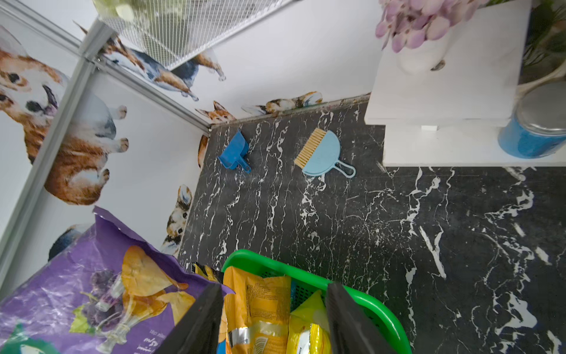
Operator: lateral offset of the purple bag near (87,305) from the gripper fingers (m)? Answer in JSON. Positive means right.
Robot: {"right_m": -0.159}
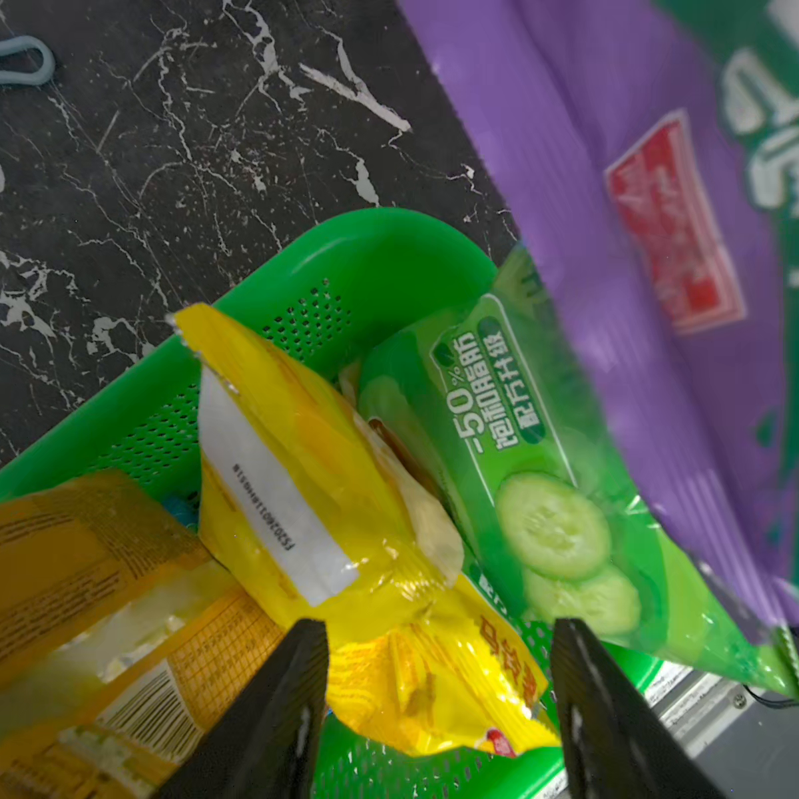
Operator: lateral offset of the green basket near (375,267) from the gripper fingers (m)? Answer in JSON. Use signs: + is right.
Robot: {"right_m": -0.034}
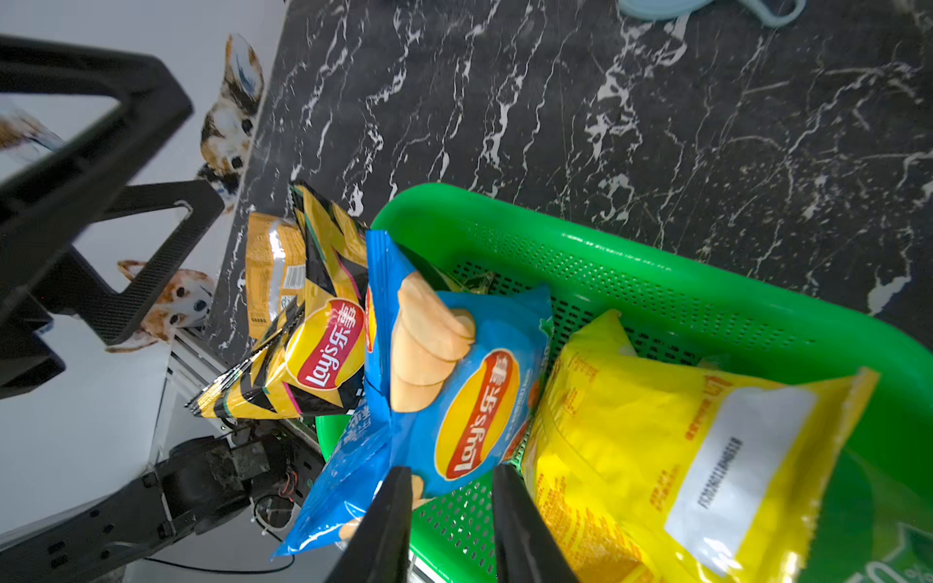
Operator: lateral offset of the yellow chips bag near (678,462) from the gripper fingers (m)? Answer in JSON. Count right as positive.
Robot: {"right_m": 0.086}
